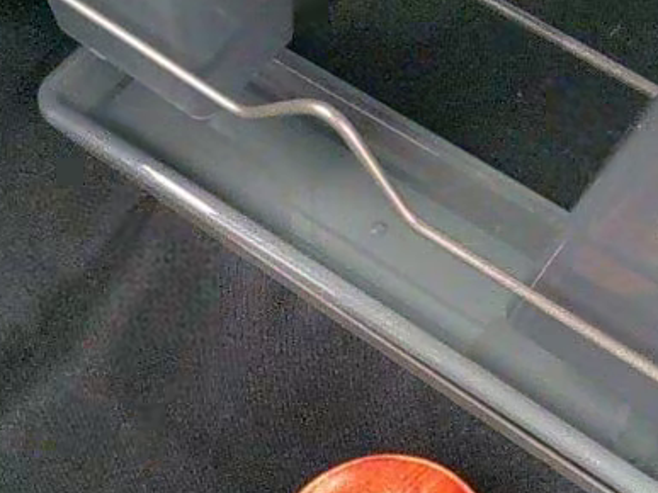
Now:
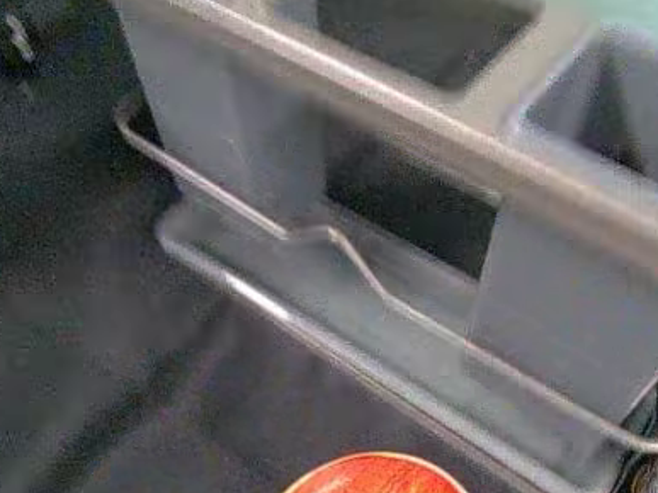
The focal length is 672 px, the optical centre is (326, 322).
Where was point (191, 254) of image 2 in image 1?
[91, 132]
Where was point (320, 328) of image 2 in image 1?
[289, 249]
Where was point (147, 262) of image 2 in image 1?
[24, 143]
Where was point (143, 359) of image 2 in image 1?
[28, 292]
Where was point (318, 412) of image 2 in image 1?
[287, 369]
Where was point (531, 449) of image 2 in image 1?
[590, 427]
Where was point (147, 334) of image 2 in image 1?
[31, 253]
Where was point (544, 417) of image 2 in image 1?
[633, 398]
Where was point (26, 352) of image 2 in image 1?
out of view
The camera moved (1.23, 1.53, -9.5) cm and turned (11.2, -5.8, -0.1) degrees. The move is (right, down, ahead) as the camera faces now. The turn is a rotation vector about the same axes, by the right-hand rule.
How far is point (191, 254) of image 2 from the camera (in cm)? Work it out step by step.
In image 1: (91, 132)
Lens distortion: small
Corrected for the turn = (91, 132) rotated by (-11.2, 5.8, 0.1) degrees = (172, 271)
Disparity in x = 172 - 191 = -19 px
Pixels from centre = 172 - 326 = -154 px
Depth = (focal length × move right - pixels from centre × move ahead) / disparity = (672 × 1.23 - (-154) × (-9.5)) / (-19) = (826.56 - 1463) / (-19) = -636.44 / (-19) = 33.5 cm
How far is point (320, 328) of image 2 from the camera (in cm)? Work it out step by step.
In image 1: (289, 249)
Lens distortion: small
Corrected for the turn = (289, 249) rotated by (-11.2, 5.8, 0.1) degrees = (357, 381)
Disparity in y = 381 - 328 = 53 px
Pixels from centre = 381 - 322 = 59 px
Depth = (focal length × move down - pixels from centre × move ahead) / disparity = (672 × 1.53 - 59 × (-9.5)) / 53 = (1028.16 - (-560.5)) / 53 = 1588.66 / 53 = 30.0 cm
